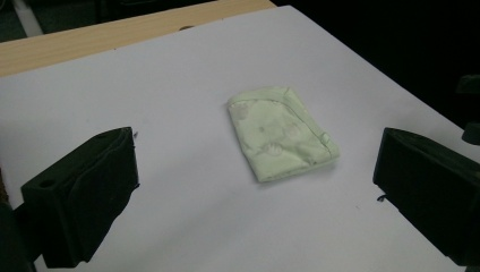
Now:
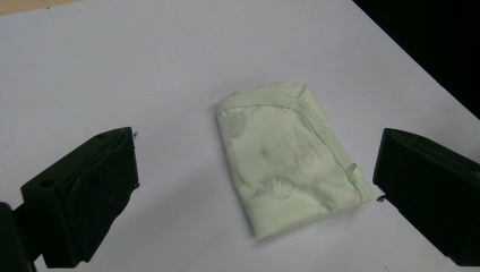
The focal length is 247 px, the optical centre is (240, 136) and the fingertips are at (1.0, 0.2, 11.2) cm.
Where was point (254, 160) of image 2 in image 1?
[255, 134]
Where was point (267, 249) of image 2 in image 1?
[267, 191]
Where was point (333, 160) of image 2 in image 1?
[310, 132]
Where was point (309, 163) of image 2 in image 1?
[293, 134]
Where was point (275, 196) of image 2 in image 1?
[270, 154]
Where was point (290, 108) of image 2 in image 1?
[278, 101]
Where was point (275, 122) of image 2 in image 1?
[268, 110]
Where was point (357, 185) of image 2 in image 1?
[326, 144]
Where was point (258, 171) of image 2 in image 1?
[258, 140]
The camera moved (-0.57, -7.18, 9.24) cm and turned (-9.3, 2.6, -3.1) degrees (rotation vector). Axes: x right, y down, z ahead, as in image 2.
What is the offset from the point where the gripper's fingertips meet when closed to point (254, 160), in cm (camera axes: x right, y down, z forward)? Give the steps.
In image 1: (255, 134)
Lens distortion: small
Without the rotation = (255, 134) rotated by (9.3, -2.6, 3.1) degrees = (245, 94)
Shift in y = 94 − 160 = -66 px
Pixels from centre = 94 − 136 = -42 px
Depth = (focal length × move down − pixels from centre × move ahead) ÷ shift = (247 × (-7.18) − (-42) × 9.24) ÷ (-66) = (-1773.46 − (-388.08)) ÷ (-66) = -1385.38 ÷ (-66) = 21.0 cm
Right of the camera = (x − centre x) × depth ÷ focal length = (254 − 240) × 21.0 ÷ 247 = 1.2 cm
Down from the camera = (y − centre y) × depth ÷ focal length = (160 − 136) × 21.0 ÷ 247 = 2.0 cm
Offset = (right, down, depth) − fingertips = (1.2, 2.0, 21.0) − (1.0, 0.2, 11.2) = (0.2, 1.8, 9.8) cm
Between the fingers? no
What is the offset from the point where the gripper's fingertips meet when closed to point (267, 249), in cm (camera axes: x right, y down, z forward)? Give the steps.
In image 1: (267, 191)
Lens distortion: small
Without the rotation = (267, 191) rotated by (9.3, -2.6, 3.1) degrees = (253, 151)
Shift in y = 151 − 249 = -98 px
Pixels from centre = 151 − 136 = 15 px
Depth = (focal length × move down − pixels from centre × move ahead) ÷ shift = (247 × (-7.18) − 15 × 9.24) ÷ (-98) = (-1773.46 − 138.6) ÷ (-98) = -1912.06 ÷ (-98) = 19.5 cm
Right of the camera = (x − centre x) × depth ÷ focal length = (267 − 240) × 19.5 ÷ 247 = 2.1 cm
Down from the camera = (y − centre y) × depth ÷ focal length = (249 − 136) × 19.5 ÷ 247 = 8.9 cm
Offset = (right, down, depth) − fingertips = (2.1, 8.9, 19.5) − (1.0, 0.2, 11.2) = (1.1, 8.7, 8.3) cm
Between the fingers? no
